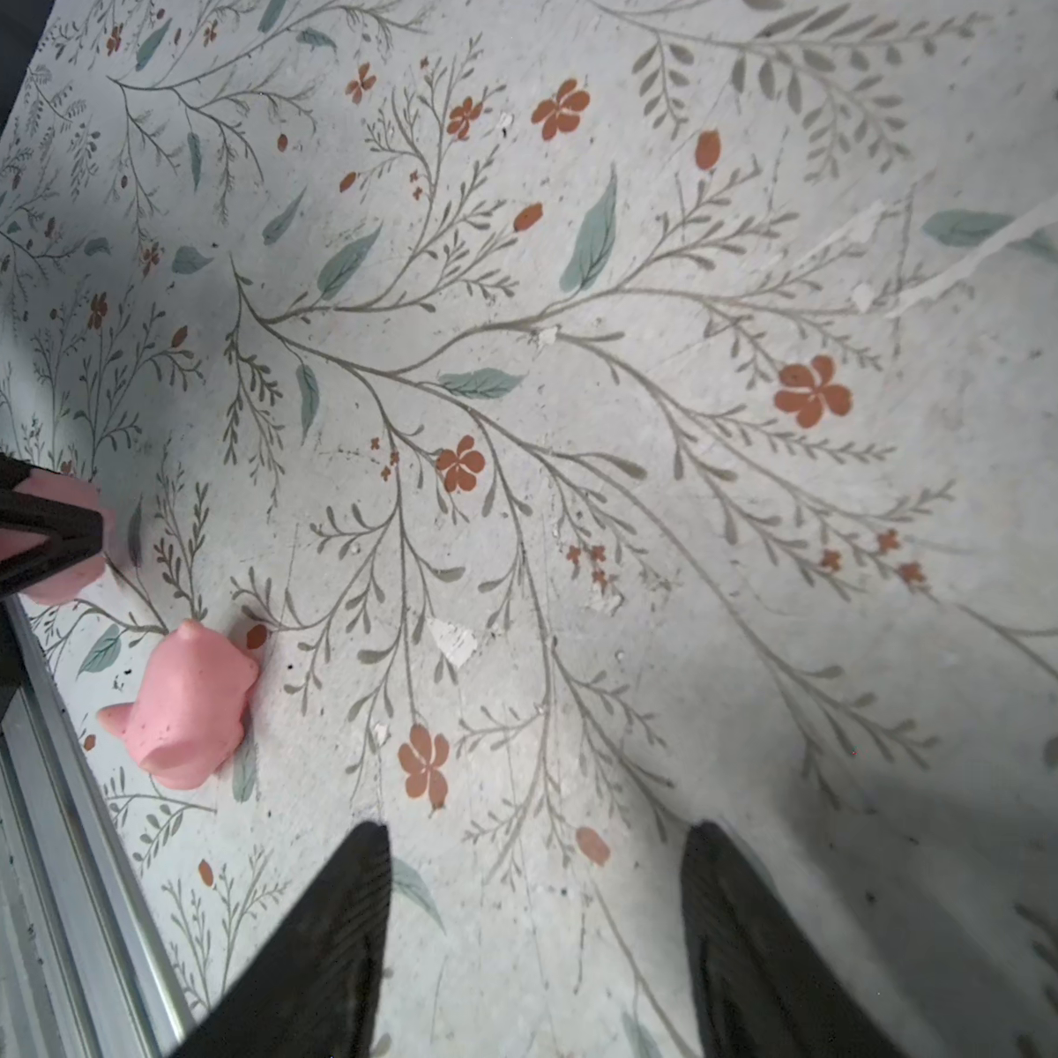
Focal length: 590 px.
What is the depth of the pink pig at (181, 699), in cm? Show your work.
True size ~ 3.5 cm
Endpoints: (145, 667), (236, 748)
Size in the image = sqrt((236 - 145)**2 + (748 - 667)**2) = 122 px
Depth = focal length * true size / size in the image = 590 * 3.5 / 122 = 16.9 cm
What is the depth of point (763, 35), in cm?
13.7
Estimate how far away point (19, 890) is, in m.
0.245
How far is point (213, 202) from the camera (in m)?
0.251
